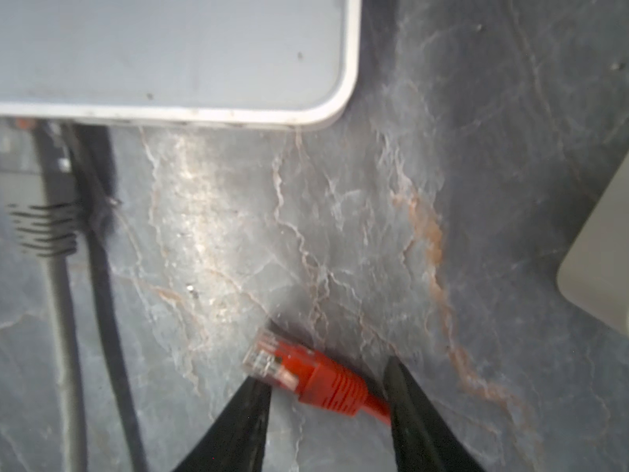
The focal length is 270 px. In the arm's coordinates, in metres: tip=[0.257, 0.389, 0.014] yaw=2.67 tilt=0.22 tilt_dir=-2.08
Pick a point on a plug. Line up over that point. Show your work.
Plug: at (309, 376)
Going straight down, the gripper lands at: (325, 378)
Offset right in the picture ~ -0.005 m
Offset up in the picture ~ 0.008 m
Picture right, in the arm's axes = (cos(yaw), sin(yaw)) = (cos(2.67), sin(2.67)) = (-0.891, 0.454)
Picture up, in the arm's axes = (-sin(yaw), cos(yaw)) = (-0.454, -0.891)
Move = offset right * picture right + offset up * picture up = -0.005 * (-0.891, 0.454) + 0.008 * (-0.454, -0.891) = (0.001, -0.009) m
Goal = tip + move = (0.257, 0.389) + (0.001, -0.009) = (0.258, 0.380) m
Length of the move = sqrt(0.001**2 + (-0.009)**2) = 0.009 m
Lined up before moving (within 0.02 m)? 0.009 < 0.02, so yes
